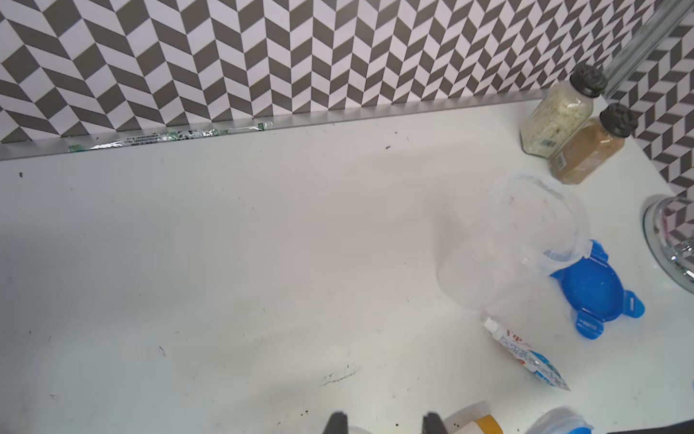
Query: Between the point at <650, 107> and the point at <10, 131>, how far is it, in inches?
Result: 36.2 inches
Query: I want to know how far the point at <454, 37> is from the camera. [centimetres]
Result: 43.9 centimetres
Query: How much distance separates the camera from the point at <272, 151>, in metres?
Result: 0.410 metres
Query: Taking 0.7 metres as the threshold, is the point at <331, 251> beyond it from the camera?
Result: no
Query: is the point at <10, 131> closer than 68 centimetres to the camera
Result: yes
